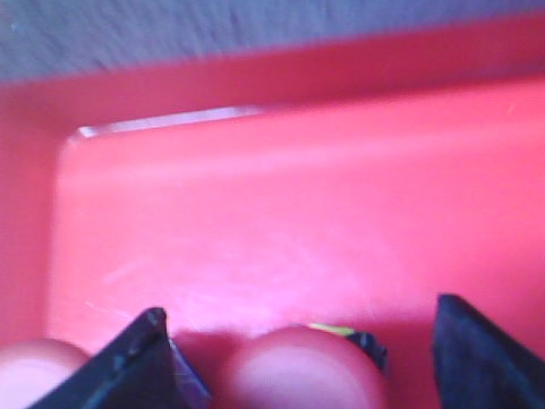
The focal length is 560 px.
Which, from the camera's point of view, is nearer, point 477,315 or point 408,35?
point 477,315

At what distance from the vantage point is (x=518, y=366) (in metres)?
0.083

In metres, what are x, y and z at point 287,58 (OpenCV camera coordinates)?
(0.005, -0.045, 0.172)

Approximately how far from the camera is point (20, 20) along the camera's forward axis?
14.3 cm

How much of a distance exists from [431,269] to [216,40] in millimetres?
101

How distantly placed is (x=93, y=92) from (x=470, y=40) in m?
0.125

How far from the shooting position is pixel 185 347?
19.8 centimetres

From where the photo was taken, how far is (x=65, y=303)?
8.31 inches

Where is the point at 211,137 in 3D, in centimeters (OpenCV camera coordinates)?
(-2.3, -2.6, 21.4)

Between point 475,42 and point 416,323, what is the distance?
9.1 centimetres

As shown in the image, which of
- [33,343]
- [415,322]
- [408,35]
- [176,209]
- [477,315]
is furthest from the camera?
[176,209]

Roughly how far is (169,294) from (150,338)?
10.6 centimetres

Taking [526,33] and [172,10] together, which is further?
[526,33]

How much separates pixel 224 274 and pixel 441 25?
11.0cm

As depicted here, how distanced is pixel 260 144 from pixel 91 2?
0.284 feet

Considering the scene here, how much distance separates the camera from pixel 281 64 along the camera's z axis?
17.7cm

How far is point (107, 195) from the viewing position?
218 mm

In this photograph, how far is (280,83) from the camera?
188mm

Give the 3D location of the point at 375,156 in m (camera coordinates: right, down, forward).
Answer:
(0.037, -0.017, 0.200)

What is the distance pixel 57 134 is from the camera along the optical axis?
0.727 ft

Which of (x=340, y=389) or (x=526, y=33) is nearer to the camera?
(x=340, y=389)

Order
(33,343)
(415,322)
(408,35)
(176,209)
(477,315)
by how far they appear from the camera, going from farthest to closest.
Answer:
(176,209) > (415,322) > (408,35) > (33,343) > (477,315)

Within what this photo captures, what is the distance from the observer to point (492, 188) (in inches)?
7.42
